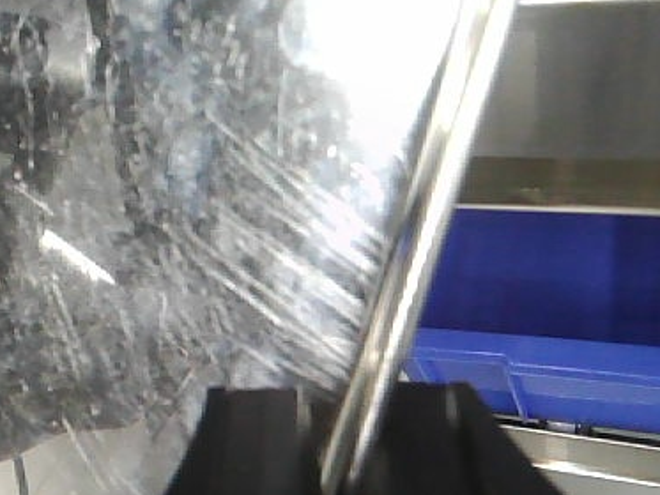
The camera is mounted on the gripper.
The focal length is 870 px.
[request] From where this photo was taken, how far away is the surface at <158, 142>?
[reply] Roughly 13.1 cm.
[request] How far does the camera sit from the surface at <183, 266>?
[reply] Somewhere near 12.8 cm.
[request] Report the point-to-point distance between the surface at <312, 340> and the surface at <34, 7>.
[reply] They're about 8.3 cm apart.
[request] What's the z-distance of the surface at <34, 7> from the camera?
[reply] Close to 15.9 cm.
